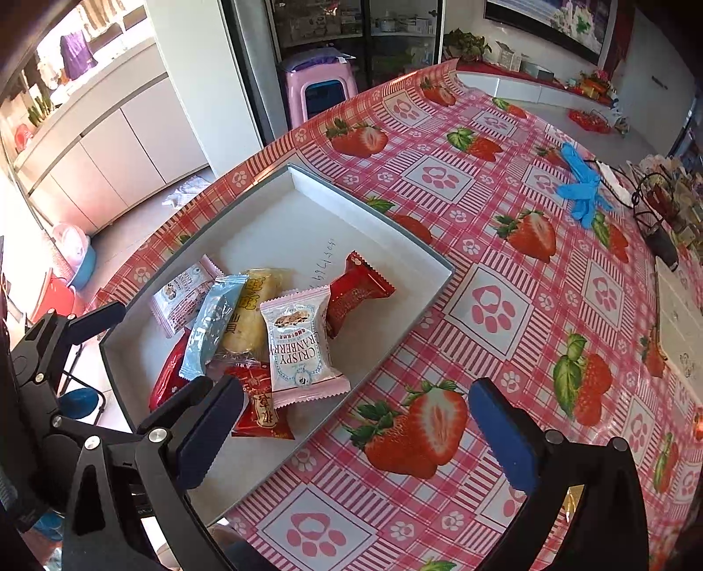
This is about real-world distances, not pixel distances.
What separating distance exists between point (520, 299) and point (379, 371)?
14.9cm

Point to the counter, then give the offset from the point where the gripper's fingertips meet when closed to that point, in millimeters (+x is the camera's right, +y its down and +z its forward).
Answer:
(505, 308), offset (136, -29, 90)

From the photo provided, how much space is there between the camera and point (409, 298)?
0.731ft

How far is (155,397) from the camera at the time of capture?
0.176 meters

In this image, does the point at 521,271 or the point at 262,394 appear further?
the point at 521,271

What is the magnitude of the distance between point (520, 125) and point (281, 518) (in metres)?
0.661

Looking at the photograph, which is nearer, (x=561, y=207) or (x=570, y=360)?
(x=570, y=360)

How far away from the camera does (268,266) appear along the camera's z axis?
9.56 inches

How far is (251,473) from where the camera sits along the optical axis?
0.552 ft

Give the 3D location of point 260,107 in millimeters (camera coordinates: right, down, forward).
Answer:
(-392, -799, 868)

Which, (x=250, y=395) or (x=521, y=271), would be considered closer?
(x=250, y=395)

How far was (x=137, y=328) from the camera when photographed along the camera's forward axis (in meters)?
0.215

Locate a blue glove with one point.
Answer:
(580, 189)

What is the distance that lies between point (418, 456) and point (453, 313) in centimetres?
11.9

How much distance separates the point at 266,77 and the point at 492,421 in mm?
1179

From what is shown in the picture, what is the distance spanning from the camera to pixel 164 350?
0.211 m

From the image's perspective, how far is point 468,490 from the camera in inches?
6.20

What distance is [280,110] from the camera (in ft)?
2.958

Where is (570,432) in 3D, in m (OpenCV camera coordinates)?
(0.194, 0.119, 0.164)
